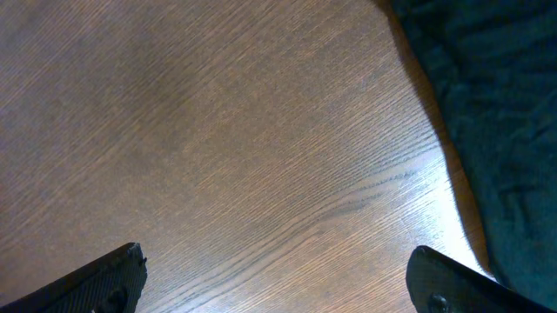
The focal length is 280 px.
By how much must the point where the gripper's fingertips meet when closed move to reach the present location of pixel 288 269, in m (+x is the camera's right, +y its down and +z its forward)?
(0.012, 0.077, 0.180)

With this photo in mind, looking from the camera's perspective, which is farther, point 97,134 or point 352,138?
point 97,134

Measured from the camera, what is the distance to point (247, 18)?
0.787ft

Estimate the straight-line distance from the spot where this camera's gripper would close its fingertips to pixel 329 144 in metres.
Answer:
0.169

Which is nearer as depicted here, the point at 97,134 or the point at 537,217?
the point at 537,217

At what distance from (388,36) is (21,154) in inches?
14.40

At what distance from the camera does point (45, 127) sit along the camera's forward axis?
10.77 inches

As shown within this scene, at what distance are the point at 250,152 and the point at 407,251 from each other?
172 mm

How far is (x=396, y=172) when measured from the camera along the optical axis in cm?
25.0

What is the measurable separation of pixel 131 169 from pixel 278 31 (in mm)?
187

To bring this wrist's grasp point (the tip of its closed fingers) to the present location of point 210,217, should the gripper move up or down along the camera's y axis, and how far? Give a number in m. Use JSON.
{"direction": "down", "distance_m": 0.026}

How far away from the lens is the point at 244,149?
10.19 inches

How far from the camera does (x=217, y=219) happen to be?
0.273 metres

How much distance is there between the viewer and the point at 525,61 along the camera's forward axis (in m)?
0.202

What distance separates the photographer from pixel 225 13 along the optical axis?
24.1 cm

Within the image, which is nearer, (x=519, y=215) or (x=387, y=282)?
(x=519, y=215)

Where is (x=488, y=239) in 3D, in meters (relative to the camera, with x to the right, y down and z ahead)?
(0.184, 0.073, 0.241)

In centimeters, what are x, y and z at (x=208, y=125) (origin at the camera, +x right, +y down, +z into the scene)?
(-6.2, -2.7, 25.8)

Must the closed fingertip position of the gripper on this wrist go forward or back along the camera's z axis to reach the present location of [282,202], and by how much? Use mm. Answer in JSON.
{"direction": "forward", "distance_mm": 169}

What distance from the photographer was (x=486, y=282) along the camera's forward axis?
0.067 meters

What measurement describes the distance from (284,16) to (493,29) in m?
0.154

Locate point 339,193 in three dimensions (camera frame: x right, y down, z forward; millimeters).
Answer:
(58, 35, 257)

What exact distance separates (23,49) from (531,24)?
1.378ft

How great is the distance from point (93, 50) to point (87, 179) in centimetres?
12.4

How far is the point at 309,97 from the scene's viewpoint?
246 mm
